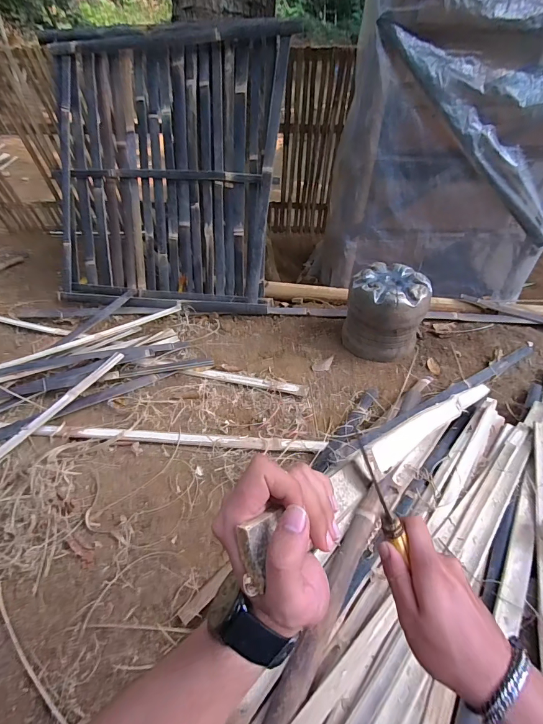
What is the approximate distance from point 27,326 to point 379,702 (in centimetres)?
152.2

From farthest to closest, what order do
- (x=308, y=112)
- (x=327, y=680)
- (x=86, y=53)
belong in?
1. (x=308, y=112)
2. (x=86, y=53)
3. (x=327, y=680)

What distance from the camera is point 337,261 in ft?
5.01

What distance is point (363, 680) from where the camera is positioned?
1.900ft

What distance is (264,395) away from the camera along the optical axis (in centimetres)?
108.5

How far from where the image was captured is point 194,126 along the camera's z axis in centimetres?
125.8

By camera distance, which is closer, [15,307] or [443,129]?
[443,129]

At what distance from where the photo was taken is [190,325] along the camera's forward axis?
52.37 inches

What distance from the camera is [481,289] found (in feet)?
4.94

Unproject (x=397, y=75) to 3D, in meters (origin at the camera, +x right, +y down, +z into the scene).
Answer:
(0.388, -0.879, 1.098)

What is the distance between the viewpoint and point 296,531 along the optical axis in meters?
0.20

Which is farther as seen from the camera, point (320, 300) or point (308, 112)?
point (308, 112)

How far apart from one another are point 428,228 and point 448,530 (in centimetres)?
113.8

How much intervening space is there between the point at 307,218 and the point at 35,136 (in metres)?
1.42

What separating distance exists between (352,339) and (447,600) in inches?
36.97

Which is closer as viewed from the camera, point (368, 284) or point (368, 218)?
point (368, 284)

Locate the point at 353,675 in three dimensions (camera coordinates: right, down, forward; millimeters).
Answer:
(134, 510, 583)

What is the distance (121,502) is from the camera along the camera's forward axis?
2.663 ft

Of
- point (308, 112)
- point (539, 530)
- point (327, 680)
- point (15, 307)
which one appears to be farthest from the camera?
point (308, 112)

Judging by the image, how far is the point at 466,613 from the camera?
0.28 metres

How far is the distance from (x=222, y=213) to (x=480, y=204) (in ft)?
3.15

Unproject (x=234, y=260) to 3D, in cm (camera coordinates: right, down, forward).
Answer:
(-14.2, -39.1, 137.8)

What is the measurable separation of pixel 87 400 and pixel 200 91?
1.08 metres
